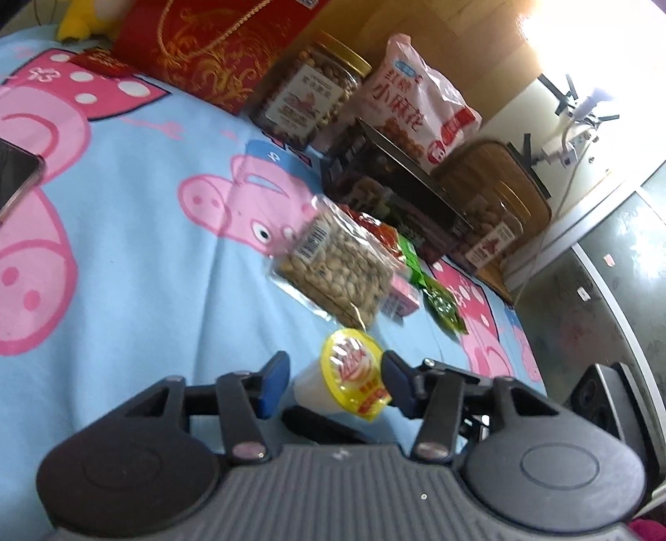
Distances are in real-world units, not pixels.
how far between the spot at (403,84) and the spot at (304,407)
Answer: 45.9 centimeters
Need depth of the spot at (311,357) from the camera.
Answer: 19.5 centimeters
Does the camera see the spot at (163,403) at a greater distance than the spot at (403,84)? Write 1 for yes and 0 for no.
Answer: 0
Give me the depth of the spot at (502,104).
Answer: 47.4 centimeters
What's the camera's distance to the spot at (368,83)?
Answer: 40.3 centimeters
